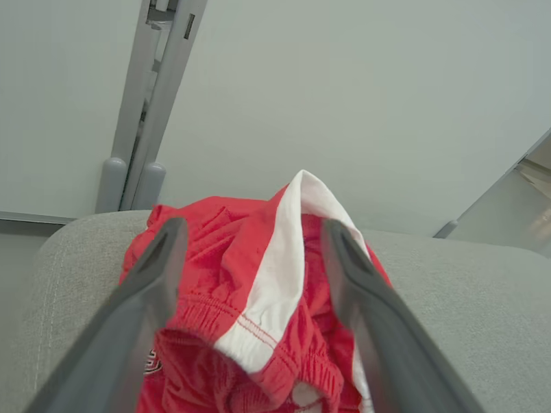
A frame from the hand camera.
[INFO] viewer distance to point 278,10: 20.1 in.
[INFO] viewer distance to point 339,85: 24.7 in.
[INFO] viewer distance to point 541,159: 145.3 in.
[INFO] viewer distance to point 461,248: 24.5 in.
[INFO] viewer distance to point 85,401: 2.1 in.
